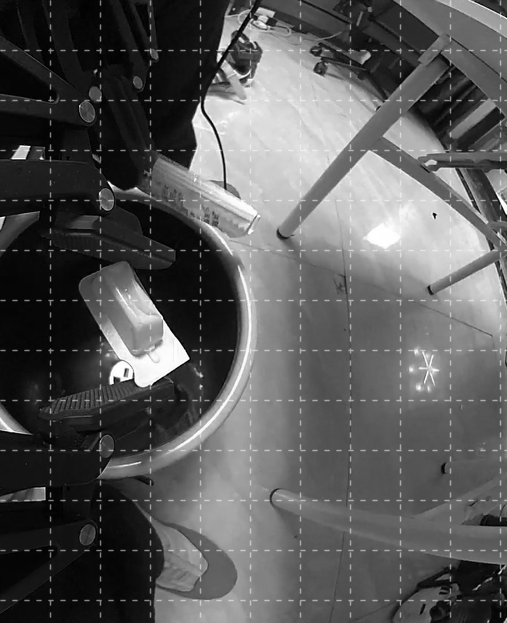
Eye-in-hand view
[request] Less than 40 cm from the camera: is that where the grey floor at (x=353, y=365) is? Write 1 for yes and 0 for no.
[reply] 0
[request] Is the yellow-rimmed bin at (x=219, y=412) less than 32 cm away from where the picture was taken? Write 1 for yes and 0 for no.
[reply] 1
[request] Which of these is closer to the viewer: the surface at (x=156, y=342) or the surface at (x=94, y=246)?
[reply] The surface at (x=94, y=246) sits closer.
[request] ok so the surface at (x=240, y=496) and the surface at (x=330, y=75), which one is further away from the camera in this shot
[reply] I think the surface at (x=330, y=75).
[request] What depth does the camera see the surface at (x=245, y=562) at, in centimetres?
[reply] Around 36.5 cm.
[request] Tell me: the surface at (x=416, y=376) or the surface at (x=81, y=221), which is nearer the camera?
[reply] It's the surface at (x=81, y=221).
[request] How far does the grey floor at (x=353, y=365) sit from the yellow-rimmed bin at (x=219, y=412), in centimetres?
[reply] That's roughly 43.4 cm.
